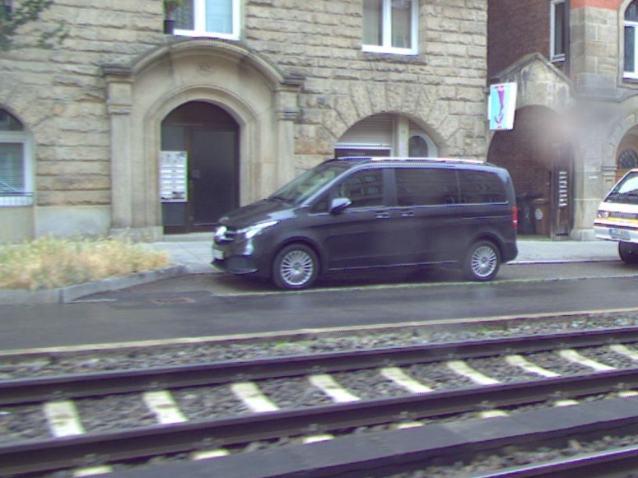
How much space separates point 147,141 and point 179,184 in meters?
1.12

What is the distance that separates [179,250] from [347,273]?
3.02 meters

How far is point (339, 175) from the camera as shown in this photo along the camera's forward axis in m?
13.7

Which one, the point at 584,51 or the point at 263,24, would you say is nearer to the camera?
the point at 263,24

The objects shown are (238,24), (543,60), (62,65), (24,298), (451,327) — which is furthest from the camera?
(543,60)

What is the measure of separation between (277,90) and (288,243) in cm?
532

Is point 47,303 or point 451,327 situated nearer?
point 451,327

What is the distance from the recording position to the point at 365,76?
17.1 metres

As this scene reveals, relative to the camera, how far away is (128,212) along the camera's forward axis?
1546cm

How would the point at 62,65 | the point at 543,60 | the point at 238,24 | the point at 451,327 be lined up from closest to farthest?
the point at 451,327
the point at 62,65
the point at 238,24
the point at 543,60

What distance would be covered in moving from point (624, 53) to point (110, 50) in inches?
582

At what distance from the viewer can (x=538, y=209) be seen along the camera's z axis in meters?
20.5

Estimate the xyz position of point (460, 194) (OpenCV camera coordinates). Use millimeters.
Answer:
(2279, -683, 12784)

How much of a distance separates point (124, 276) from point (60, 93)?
4718 mm

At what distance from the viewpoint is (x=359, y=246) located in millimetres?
12152

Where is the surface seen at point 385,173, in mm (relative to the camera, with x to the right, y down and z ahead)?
(1042, -974, 12365)

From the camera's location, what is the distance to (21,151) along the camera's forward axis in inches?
600

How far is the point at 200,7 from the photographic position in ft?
53.0

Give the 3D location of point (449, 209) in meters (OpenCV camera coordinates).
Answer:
(2.08, -0.45, 12.66)

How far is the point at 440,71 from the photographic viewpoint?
17.8 m

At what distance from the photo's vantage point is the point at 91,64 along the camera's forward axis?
591 inches

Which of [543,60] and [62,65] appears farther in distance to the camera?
[543,60]

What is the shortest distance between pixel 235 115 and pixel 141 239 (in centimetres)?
471
